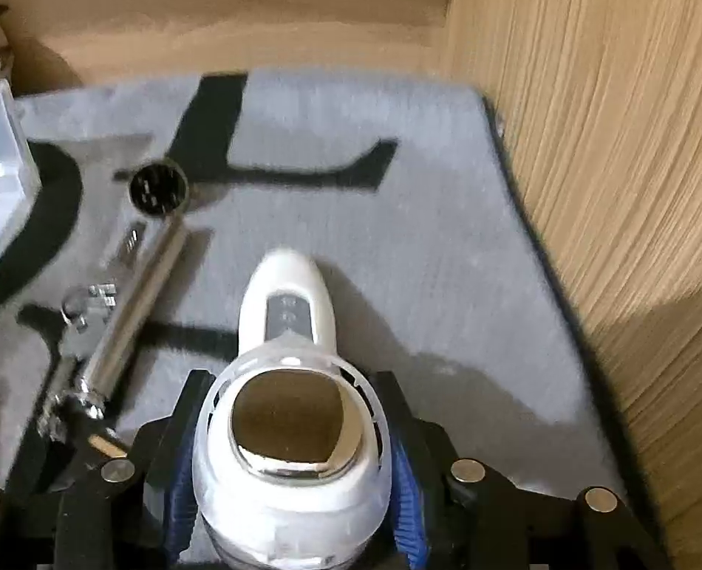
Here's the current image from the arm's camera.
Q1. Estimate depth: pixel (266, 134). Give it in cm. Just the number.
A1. 28.4

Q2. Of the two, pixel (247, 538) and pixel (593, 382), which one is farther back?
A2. pixel (593, 382)

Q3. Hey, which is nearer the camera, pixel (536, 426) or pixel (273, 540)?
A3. pixel (273, 540)

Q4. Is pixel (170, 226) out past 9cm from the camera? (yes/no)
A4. yes

